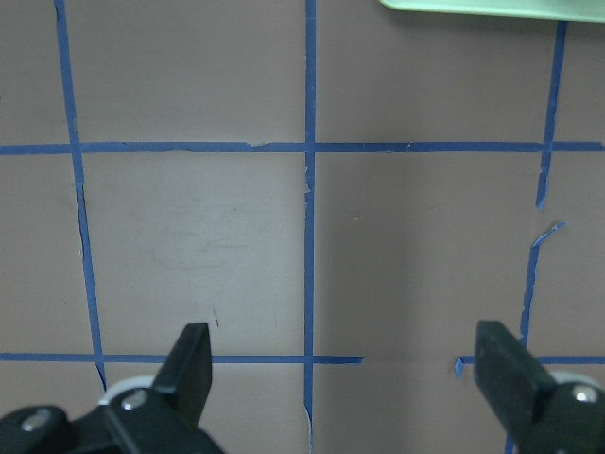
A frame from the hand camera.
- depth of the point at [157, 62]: 17.0 inches
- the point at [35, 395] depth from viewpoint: 20.3 inches
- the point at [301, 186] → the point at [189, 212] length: 4.7 inches
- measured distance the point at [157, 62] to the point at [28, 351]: 14.0 inches
